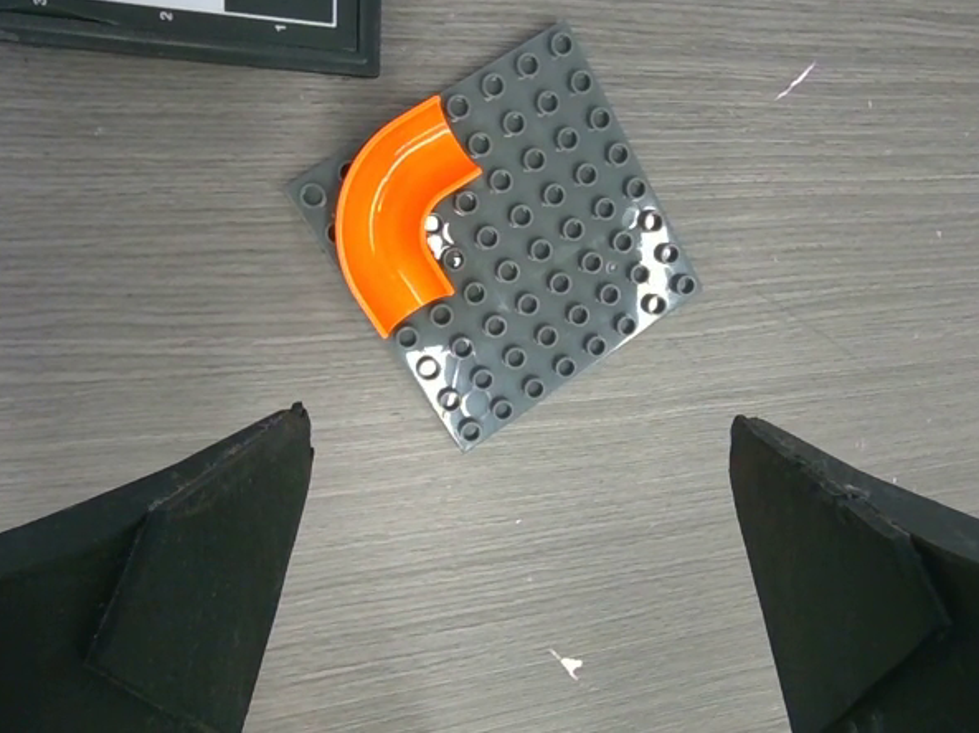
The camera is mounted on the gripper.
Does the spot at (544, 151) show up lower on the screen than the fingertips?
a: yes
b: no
b
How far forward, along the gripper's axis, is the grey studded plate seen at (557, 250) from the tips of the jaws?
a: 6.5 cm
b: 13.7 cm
b
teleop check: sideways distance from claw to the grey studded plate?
1.4 cm to the right
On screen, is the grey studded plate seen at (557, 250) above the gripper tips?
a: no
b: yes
b
